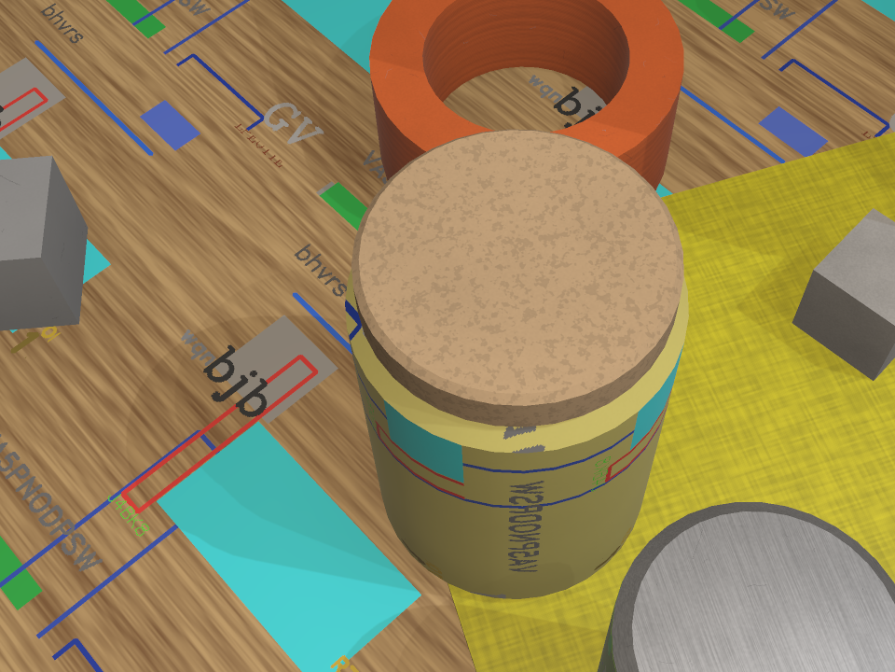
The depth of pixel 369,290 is 294 mm.
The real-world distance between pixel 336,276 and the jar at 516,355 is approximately 189 mm.
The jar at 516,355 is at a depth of 283 mm.
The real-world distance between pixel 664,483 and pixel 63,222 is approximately 235 mm.
